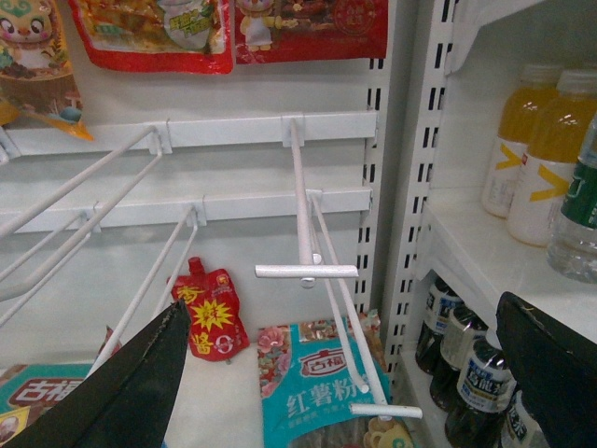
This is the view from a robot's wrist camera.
In this image, the depth of the surface at [527, 127] is roughly 16.8 inches.
Measured point to point, the hooks at [308, 253] and the surface at [266, 301] are 17.5 inches apart.
The z-distance from the camera to the hooks at [308, 253] is 6.3 inches.
The z-distance from the camera to the surface at [416, 368] is 25.6 inches.
The picture puts the surface at [102, 61] at a depth of 14.8 inches.
The z-distance from the camera to the surface at [266, 301] is 23.3 inches.
The additional distance from the camera to the surface at [522, 214], beyond the surface at [577, 91], is 2.7 inches.
